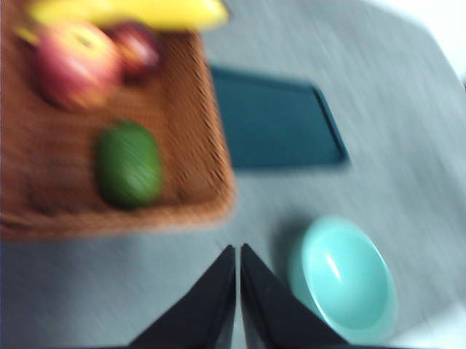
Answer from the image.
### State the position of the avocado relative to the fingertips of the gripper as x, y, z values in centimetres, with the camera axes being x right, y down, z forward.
(-8.7, -3.7, 13.9)

